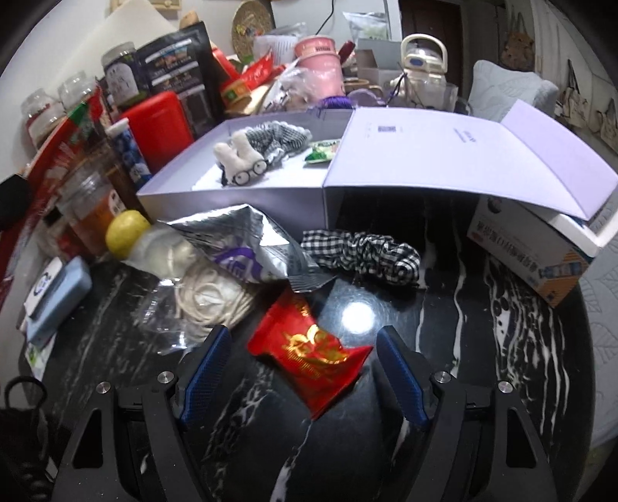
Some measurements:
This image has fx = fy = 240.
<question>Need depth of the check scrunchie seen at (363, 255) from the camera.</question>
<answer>0.159 m.</answer>
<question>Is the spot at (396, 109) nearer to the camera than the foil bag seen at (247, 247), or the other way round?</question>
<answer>The foil bag seen at (247, 247) is closer.</answer>
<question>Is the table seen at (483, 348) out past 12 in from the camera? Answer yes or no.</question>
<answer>no</answer>
